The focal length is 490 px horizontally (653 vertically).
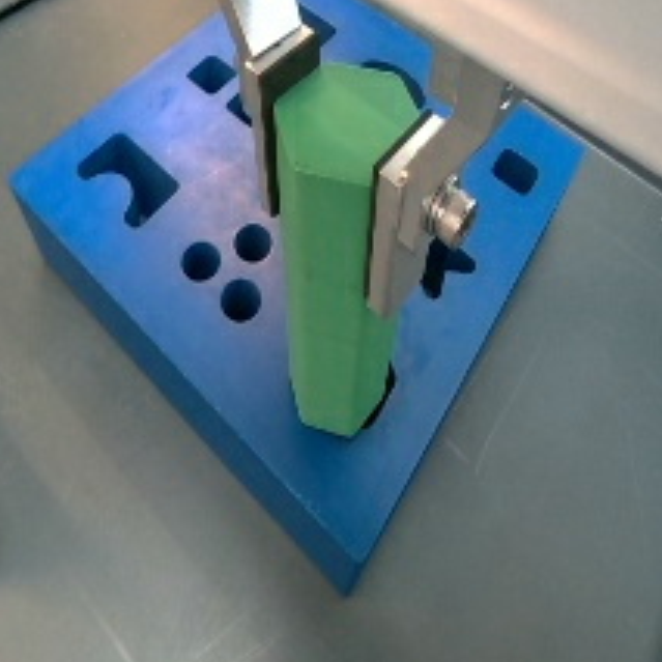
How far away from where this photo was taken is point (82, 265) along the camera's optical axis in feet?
0.74

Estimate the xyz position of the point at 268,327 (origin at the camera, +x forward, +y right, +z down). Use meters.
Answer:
(0.218, -0.028, -0.001)

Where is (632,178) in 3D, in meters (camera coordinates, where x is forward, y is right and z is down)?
(0.356, 0.217, -0.082)

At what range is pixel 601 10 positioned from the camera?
6.3cm

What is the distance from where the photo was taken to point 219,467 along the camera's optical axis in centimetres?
24.0

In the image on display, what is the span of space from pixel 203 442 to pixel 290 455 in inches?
2.79

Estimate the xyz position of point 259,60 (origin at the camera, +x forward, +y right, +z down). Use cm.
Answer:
(12.6, -1.9, -5.3)

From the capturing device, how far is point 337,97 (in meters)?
0.13

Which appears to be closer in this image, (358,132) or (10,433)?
(358,132)

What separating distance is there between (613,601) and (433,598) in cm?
8.6

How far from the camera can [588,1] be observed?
6.4 centimetres

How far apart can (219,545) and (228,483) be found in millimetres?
23

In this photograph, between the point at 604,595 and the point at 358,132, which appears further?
the point at 604,595

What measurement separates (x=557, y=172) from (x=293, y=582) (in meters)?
0.22

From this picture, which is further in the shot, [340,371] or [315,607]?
[315,607]

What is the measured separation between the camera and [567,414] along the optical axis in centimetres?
27.0

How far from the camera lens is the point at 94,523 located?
8.81 inches

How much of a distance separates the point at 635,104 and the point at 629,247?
306 millimetres

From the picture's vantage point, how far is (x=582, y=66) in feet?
0.22

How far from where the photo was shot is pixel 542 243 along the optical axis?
1.055ft

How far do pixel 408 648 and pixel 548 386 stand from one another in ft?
0.44

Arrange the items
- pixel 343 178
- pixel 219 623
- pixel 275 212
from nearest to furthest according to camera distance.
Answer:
pixel 343 178, pixel 275 212, pixel 219 623

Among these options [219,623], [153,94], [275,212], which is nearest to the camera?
[275,212]
